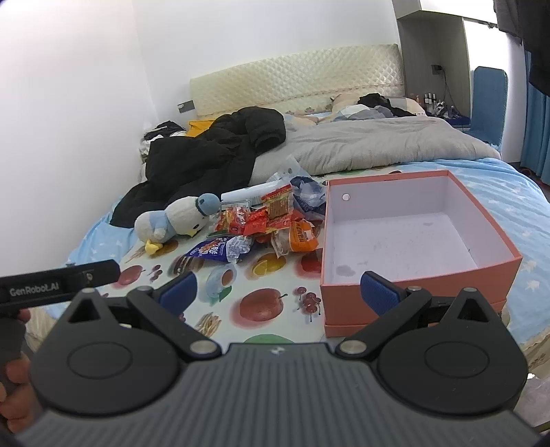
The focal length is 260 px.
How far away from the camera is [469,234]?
0.41 metres

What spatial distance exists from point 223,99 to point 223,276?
1.83 metres

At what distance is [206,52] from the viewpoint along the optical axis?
1834mm

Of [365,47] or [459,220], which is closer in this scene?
[459,220]

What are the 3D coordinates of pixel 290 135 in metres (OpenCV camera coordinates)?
(0.043, -0.321, 1.013)

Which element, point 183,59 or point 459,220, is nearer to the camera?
point 459,220

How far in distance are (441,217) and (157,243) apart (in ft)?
2.46

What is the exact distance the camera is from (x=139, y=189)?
36.94 inches

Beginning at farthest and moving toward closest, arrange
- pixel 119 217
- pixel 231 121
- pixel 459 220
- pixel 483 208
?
pixel 231 121 → pixel 119 217 → pixel 459 220 → pixel 483 208

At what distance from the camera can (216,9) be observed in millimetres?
1614

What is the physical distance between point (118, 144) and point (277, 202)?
5.466ft

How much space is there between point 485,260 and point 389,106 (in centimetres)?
142.2

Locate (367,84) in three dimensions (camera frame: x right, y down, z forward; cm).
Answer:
(69.7, -103.2, 176.3)

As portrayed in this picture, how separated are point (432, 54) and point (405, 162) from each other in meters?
1.58

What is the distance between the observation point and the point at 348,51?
166.8 centimetres

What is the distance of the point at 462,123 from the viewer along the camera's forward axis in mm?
1461

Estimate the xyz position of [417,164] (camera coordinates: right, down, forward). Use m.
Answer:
(0.482, -0.173, 0.792)

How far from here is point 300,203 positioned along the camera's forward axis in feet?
2.05

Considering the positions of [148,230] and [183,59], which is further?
[183,59]

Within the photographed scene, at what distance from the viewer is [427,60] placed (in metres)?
1.58

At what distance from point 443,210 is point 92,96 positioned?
6.777 feet

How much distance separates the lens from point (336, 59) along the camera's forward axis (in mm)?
1711

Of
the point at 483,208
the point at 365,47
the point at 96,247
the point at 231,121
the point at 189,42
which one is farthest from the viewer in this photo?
the point at 189,42
